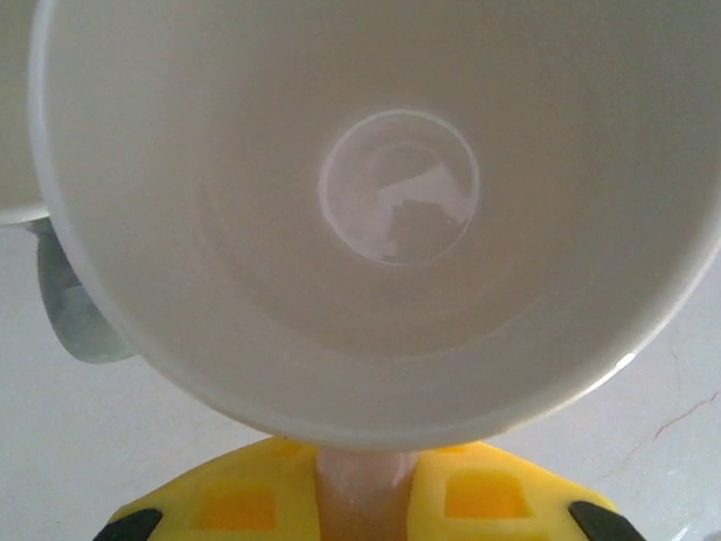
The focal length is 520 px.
Estimate the distance from the camera to the spot at pixel 137,529.

59 mm

Is the separation between the spot at pixel 389,477 and the camera under 100 mm? (yes/no)

yes

What's the distance between the spot at pixel 671,105 and the spot at pixel 389,477?

58 mm

